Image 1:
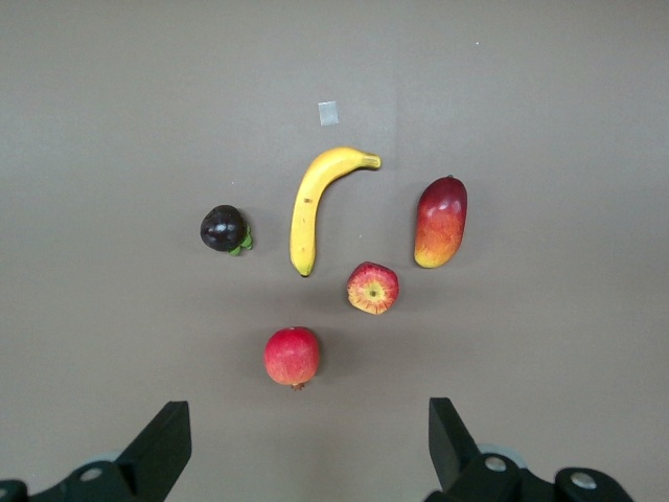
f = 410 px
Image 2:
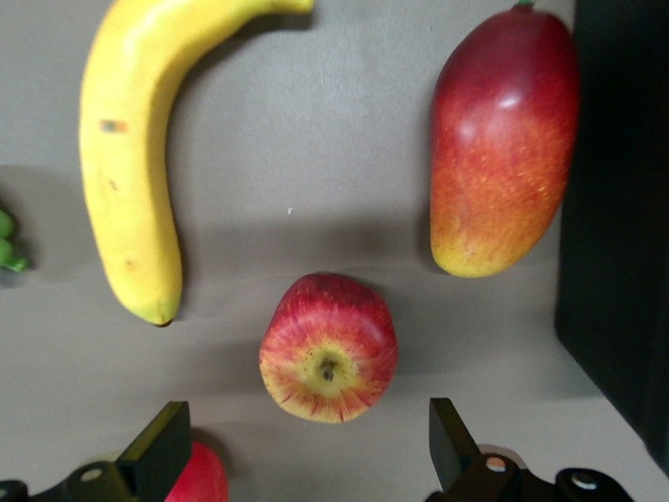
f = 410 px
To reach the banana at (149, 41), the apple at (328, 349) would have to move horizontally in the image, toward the left.
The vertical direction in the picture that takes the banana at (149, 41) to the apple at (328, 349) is down.
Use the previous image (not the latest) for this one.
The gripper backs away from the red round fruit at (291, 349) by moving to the right.
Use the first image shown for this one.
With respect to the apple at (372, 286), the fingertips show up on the left side of the frame.
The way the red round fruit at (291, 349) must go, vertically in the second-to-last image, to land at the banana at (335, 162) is up.
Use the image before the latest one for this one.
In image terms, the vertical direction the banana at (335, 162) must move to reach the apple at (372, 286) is down.
